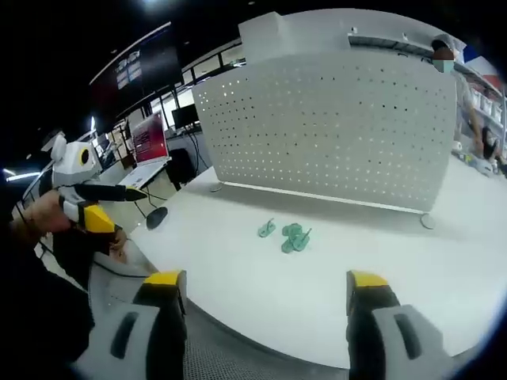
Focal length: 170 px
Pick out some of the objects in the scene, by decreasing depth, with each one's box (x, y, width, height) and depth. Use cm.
- black chair: [166, 149, 30, 42], 253.7 cm
- black computer monitor: [172, 104, 27, 26], 248.3 cm
- green leaf-shaped object: [257, 218, 19, 20], 38.3 cm
- green leaf-shaped object: [292, 229, 19, 23], 33.4 cm
- green leaf-shaped object: [281, 239, 13, 14], 33.3 cm
- white perforated board: [193, 51, 263, 160], 27.2 cm

